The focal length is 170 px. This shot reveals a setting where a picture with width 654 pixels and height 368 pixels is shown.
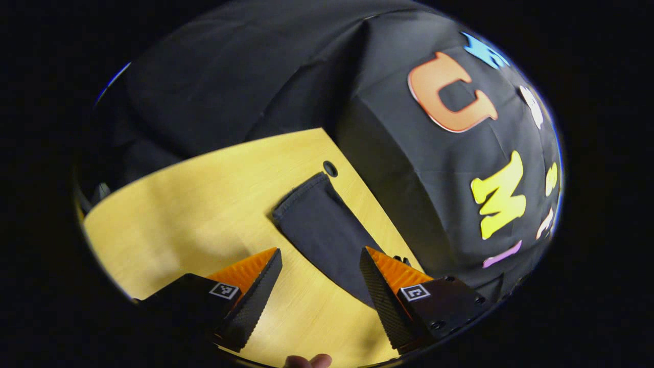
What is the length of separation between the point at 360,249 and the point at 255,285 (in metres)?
0.295

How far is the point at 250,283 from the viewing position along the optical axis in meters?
0.080

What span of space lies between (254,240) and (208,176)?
0.120 m

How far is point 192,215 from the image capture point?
0.145 metres

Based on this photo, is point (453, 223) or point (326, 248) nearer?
point (326, 248)

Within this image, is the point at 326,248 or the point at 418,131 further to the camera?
the point at 418,131

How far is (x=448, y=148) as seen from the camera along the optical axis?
392mm

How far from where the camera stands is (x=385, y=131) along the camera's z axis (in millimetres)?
444

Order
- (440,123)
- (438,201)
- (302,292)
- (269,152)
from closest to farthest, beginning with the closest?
(302,292) < (269,152) < (440,123) < (438,201)

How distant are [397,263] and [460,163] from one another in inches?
19.52

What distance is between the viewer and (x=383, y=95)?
1.299 ft

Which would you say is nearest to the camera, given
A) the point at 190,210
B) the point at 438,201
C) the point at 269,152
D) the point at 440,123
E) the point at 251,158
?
the point at 190,210

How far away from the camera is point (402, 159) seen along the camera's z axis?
0.459 meters

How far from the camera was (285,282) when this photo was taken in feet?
0.606

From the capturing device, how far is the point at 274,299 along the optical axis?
0.156 m

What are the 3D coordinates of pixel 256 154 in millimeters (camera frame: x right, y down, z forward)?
(-126, -70, 273)

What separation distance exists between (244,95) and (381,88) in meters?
0.444

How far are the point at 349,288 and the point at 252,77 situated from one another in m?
0.683

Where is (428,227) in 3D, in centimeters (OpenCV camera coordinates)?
(39.2, 17.1, 51.9)

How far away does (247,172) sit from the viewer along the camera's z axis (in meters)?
0.240

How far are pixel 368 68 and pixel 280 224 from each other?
1.741 ft

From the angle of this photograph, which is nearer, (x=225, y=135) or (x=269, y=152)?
(x=269, y=152)

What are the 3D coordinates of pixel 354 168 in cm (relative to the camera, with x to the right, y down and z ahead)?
(9.9, -7.4, 55.6)
